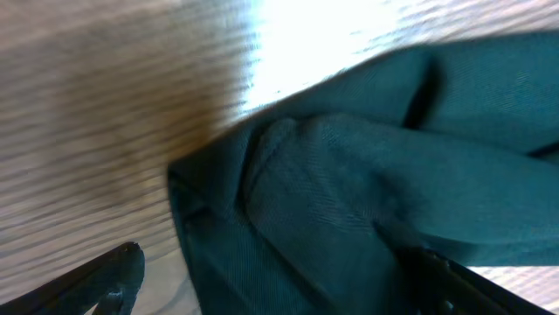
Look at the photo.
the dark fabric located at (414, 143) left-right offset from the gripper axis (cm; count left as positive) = -5.6
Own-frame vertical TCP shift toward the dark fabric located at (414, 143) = up
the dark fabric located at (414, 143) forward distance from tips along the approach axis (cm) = 3.6
